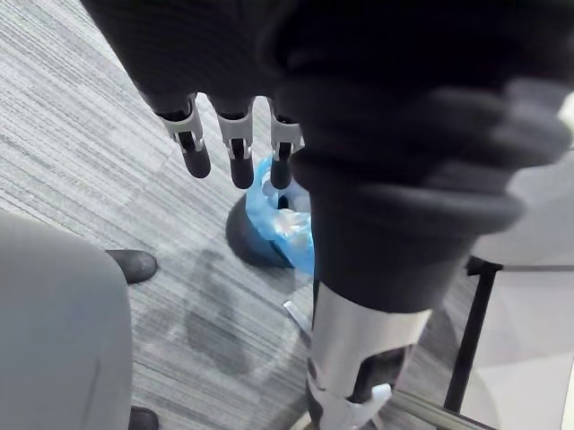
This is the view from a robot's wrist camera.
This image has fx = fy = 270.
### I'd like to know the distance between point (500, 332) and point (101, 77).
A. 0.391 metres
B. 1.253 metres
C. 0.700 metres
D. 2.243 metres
B

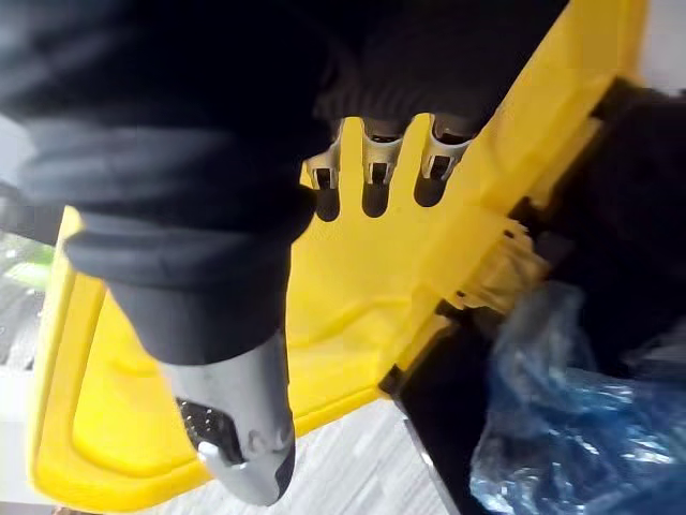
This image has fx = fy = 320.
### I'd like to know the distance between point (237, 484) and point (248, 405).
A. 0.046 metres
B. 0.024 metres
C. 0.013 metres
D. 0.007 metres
B

